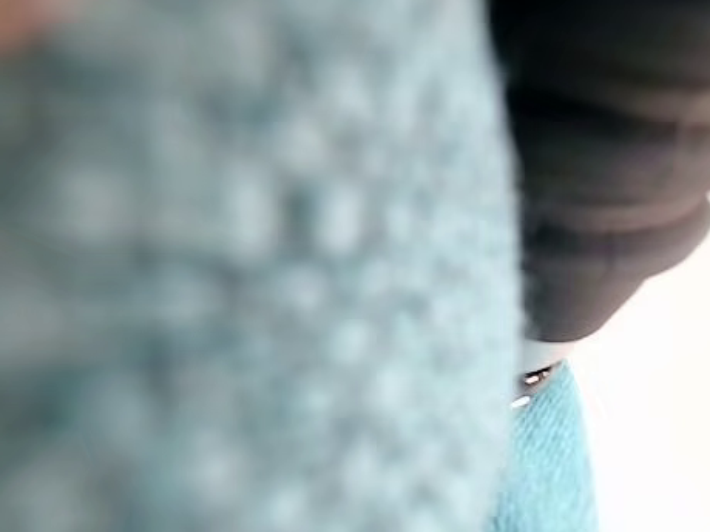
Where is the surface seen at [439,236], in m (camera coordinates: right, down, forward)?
(0.019, -0.006, 0.103)

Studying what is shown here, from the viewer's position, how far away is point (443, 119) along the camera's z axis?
0.338 feet

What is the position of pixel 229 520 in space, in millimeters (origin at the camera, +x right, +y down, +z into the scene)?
(-25, 50, 89)

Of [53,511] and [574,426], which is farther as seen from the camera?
[574,426]

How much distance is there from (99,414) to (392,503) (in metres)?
0.055

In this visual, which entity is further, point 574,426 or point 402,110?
point 574,426

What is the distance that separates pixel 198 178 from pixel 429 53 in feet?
0.169

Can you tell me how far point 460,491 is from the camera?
0.246ft

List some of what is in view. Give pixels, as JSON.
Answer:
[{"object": "blue cushion", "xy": [192, 310]}]

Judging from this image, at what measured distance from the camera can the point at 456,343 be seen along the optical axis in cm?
8.7

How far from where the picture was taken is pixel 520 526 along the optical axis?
0.098 m

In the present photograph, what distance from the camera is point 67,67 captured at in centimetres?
4.5

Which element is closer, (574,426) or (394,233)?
(394,233)

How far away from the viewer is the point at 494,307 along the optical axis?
0.089 m

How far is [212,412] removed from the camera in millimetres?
92

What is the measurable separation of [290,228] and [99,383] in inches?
1.87

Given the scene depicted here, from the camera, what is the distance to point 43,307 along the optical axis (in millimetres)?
81
